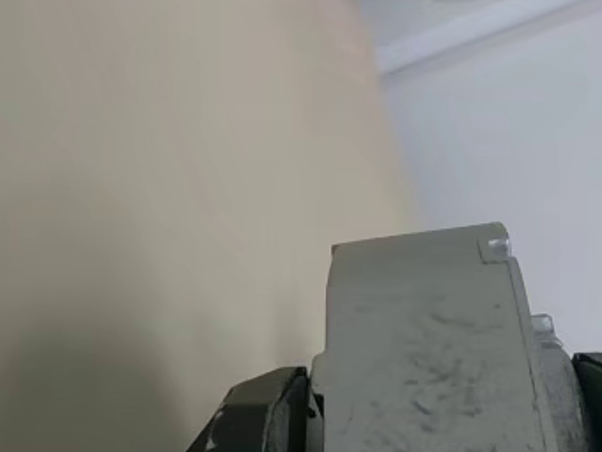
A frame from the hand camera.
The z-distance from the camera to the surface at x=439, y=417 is 3.1 in.
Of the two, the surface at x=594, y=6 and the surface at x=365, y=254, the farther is the surface at x=594, y=6.
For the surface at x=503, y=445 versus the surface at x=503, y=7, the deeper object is the surface at x=503, y=7.
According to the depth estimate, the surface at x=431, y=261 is 3.9 in from the camera.
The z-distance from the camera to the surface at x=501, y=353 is 3.2 in.
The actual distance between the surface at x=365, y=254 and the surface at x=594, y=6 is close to 38.1 in.
